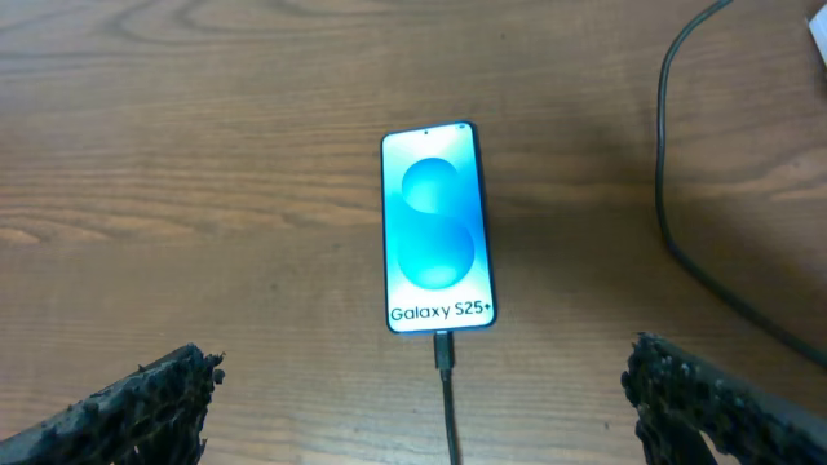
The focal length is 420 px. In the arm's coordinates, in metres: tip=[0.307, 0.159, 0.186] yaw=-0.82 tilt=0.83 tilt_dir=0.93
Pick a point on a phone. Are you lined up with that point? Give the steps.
Phone: at (437, 257)
Spot straight below the gripper: (469, 395)
Offset right in the image ≈ -0.018 m
Offset up in the image ≈ 0.091 m
Image right, in the arm's axes = (cos(yaw), sin(yaw)) = (cos(-0.82), sin(-0.82)) = (0.682, -0.731)
Image up, in the arm's axes = (-sin(yaw), cos(yaw)) = (0.731, 0.682)
Move = offset right × image right + offset up × image up = -0.018 × (0.682, -0.731) + 0.091 × (0.731, 0.682) = (0.054, 0.075) m
New position = tip + move = (0.307, 0.159) + (0.054, 0.075) = (0.361, 0.234) m
Length of the move = √(0.054² + 0.075²) = 0.092 m
Lined up (within 0.02 m)? 0.092 ≥ 0.02, so no
